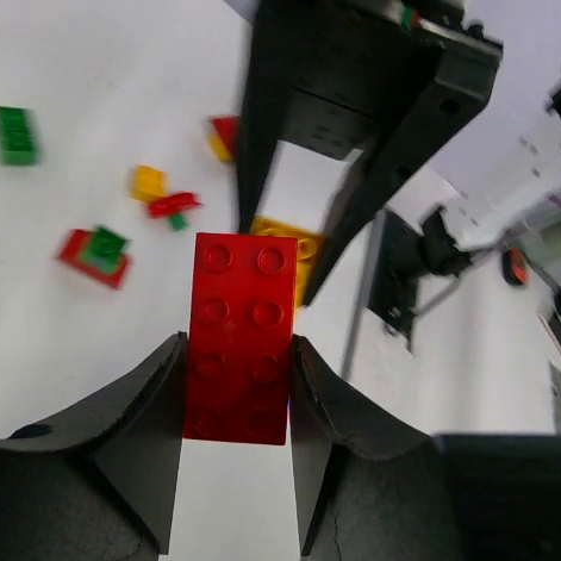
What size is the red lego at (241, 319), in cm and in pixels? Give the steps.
Actual span ≈ 6.1 cm
Endpoints: (234, 442), (246, 235)
Apparent span = √((246 - 234)² + (442 - 235)²) = 207 px
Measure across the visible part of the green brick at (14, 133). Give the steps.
Actual span ≈ 5.2 cm
Endpoints: (9, 107), (20, 164)
Apparent span = √((20 - 9)² + (164 - 107)²) = 58 px
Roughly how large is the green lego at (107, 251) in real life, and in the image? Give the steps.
Actual span ≈ 3.1 cm
Endpoints: (88, 242), (121, 258)
Apparent span = √((121 - 88)² + (258 - 242)²) = 37 px
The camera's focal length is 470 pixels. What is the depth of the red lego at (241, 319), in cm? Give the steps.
Distance from the camera = focal length × actual span / apparent span = 470 × 6.1 / 207 = 13.9 cm
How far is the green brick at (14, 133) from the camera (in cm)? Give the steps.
Distance from the camera = focal length × actual span / apparent span = 470 × 5.2 / 58 = 42.1 cm
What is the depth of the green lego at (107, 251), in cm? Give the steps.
Distance from the camera = focal length × actual span / apparent span = 470 × 3.1 / 37 = 39.4 cm
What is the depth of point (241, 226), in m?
0.203
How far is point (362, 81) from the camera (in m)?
0.174
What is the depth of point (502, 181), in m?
0.492
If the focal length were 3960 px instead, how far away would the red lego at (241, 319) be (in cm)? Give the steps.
Distance from the camera = focal length × actual span / apparent span = 3960 × 6.1 / 207 = 116.7 cm
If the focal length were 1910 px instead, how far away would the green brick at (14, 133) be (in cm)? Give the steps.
Distance from the camera = focal length × actual span / apparent span = 1910 × 5.2 / 58 = 171.2 cm
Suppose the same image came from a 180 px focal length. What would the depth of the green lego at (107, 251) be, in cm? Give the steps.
Distance from the camera = focal length × actual span / apparent span = 180 × 3.1 / 37 = 15.1 cm
